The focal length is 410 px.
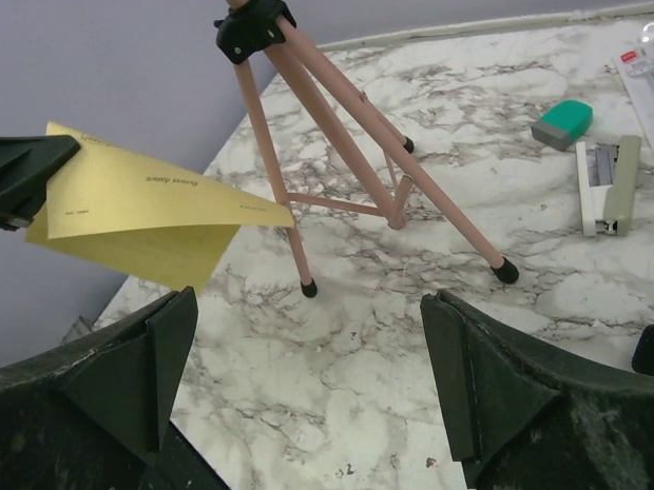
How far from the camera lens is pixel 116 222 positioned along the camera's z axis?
33.6cm

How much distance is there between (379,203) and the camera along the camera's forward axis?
17.93 inches

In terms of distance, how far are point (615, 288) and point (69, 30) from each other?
0.851 metres

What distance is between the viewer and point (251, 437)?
18.34 inches

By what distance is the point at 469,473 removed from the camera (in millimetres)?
104

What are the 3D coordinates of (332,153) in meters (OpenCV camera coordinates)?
(0.009, -0.147, 0.663)

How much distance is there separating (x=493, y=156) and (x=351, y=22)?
48.4 cm

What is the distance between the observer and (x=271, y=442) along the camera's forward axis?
451mm

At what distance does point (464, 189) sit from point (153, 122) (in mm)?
621

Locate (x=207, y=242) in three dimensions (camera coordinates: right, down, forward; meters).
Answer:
(-0.113, -0.002, 0.391)

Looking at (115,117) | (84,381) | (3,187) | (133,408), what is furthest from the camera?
(115,117)

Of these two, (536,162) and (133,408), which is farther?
(536,162)

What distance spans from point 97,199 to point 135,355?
0.287 meters

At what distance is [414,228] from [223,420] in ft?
1.080

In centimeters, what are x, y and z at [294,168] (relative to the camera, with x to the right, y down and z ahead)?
(-5.4, -12.9, 69.6)

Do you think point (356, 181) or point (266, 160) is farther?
point (356, 181)

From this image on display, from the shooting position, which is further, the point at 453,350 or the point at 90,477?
the point at 453,350

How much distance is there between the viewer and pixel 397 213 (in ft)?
1.509

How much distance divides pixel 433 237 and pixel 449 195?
0.061 meters

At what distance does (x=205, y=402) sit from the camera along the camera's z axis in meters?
0.530

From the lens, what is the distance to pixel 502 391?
85 millimetres

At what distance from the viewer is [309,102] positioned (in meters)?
0.344

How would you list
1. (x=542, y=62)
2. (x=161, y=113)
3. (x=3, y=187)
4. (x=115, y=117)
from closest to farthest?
(x=3, y=187) < (x=542, y=62) < (x=115, y=117) < (x=161, y=113)
